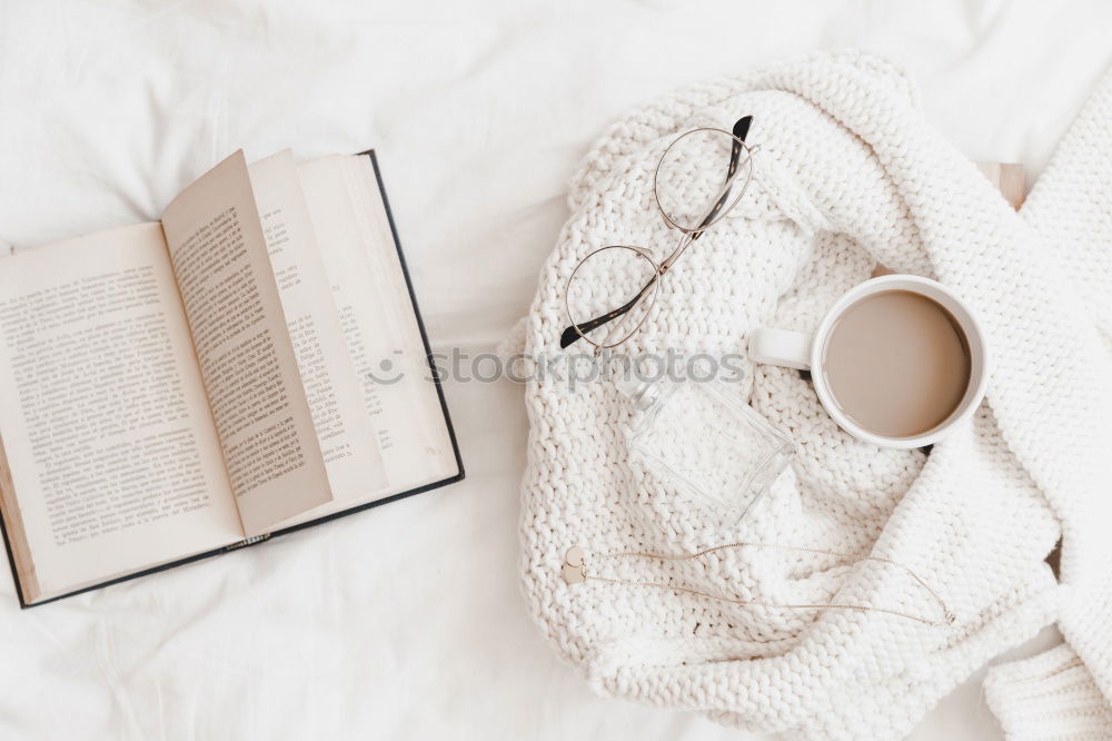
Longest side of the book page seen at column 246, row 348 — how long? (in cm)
About 17.9 cm.
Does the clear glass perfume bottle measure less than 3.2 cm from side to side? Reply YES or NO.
NO.
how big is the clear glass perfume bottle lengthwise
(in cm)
About 8.8 cm.
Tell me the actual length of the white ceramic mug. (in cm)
About 11.3 cm.
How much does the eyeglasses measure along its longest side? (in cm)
About 14.8 cm.
